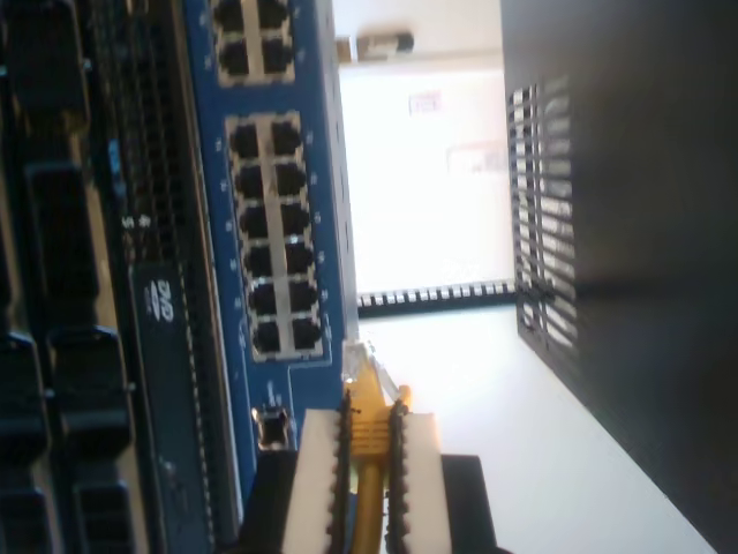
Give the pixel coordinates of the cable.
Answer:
(367, 443)

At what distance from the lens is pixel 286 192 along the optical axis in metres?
0.248

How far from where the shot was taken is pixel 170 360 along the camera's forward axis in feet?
0.806

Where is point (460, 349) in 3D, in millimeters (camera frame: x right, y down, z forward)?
(121, 109, 1028)

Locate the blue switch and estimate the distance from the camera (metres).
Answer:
[317,231], 0.251 metres

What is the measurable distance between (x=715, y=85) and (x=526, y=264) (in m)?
0.381

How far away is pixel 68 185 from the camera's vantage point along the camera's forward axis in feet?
0.761

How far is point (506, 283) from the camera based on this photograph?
41.76 inches

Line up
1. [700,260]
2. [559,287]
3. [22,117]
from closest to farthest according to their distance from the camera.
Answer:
[22,117] < [700,260] < [559,287]

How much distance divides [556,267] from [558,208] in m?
0.049

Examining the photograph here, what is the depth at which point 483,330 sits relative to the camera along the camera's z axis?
103.5cm

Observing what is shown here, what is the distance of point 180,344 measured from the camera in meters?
0.245

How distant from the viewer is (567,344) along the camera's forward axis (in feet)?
1.749

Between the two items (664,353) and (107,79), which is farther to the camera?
(664,353)

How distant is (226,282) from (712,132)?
20.1 centimetres

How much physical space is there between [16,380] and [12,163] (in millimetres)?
74

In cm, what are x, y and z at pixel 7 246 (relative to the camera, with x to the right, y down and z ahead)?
(-12.2, -0.9, 23.4)

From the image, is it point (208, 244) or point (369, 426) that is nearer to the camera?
point (369, 426)

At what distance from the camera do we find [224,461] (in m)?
0.254
